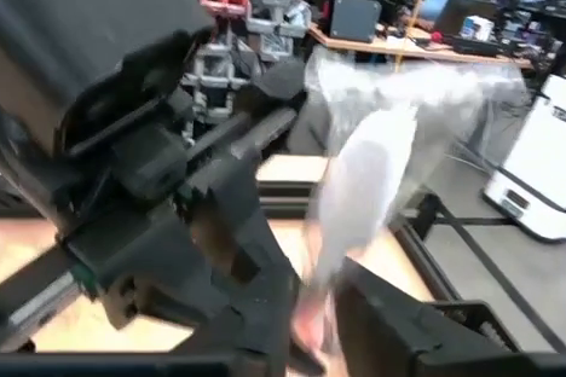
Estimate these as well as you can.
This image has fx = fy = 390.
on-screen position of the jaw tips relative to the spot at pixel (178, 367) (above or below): Above.
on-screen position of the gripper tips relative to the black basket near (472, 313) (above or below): Above.
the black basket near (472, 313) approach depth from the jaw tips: 0.235 metres.
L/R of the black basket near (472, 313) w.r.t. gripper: Right.
